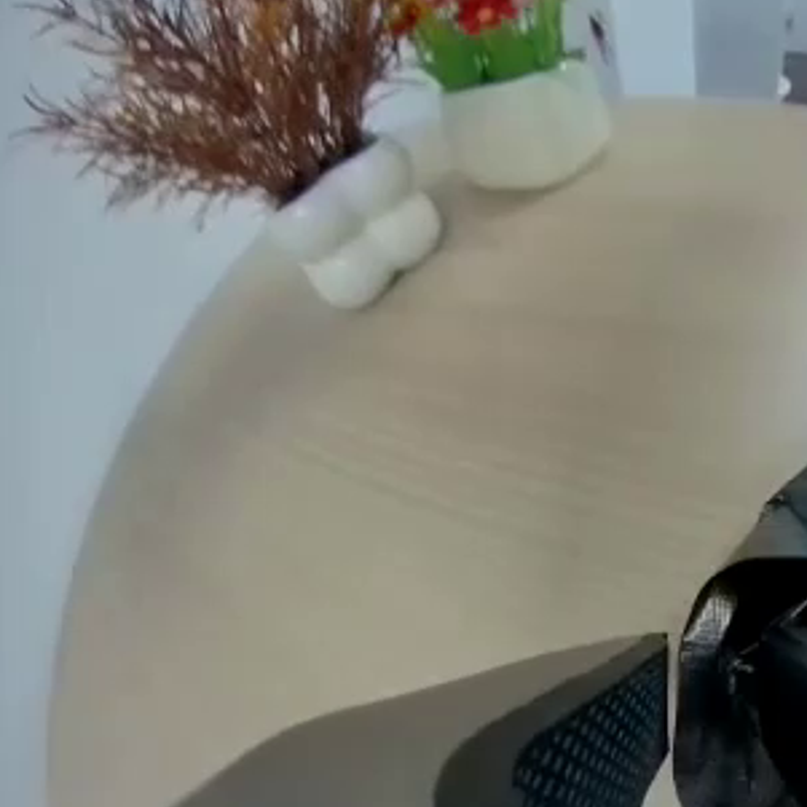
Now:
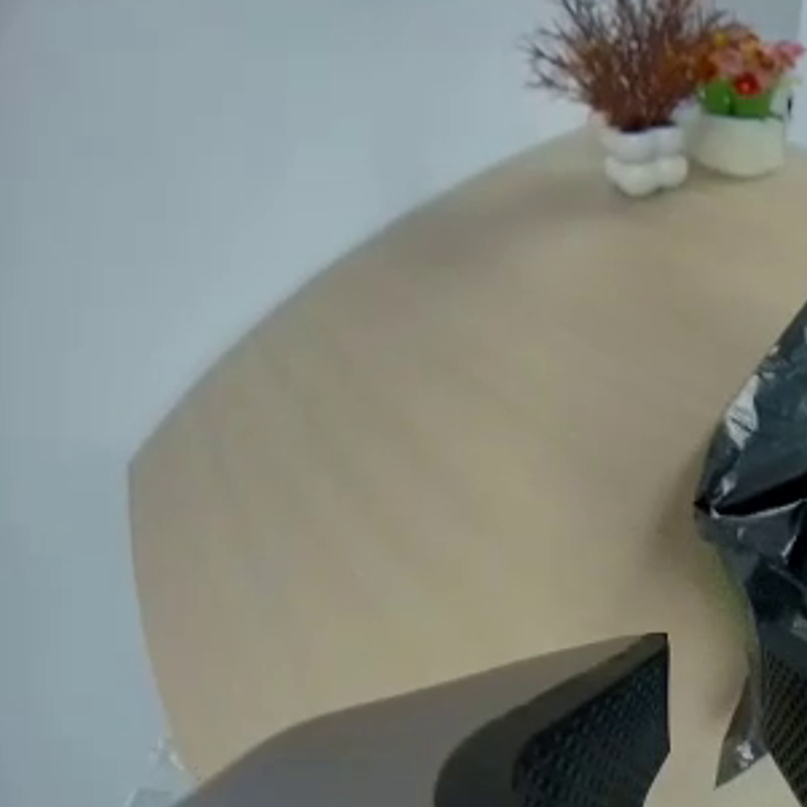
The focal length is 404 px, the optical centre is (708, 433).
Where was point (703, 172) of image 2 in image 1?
[479, 203]
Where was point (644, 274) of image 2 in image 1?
[386, 547]
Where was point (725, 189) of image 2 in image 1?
[516, 220]
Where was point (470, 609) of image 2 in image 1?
out of view
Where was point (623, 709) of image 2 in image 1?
on the gripper
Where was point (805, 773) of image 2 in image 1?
on the gripper
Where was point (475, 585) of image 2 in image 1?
out of view
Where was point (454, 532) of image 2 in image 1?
out of view
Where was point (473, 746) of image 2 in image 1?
on the gripper
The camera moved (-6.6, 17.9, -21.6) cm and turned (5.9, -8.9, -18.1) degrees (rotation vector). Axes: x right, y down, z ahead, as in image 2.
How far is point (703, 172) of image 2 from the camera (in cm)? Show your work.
In image 1: (479, 203)
Lens distortion: too large to triangulate
Depth by eye ≈ 52.3 cm
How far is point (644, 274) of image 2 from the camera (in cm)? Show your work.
In image 1: (386, 547)
Lens distortion: too large to triangulate
Depth by eye ≈ 38.1 cm
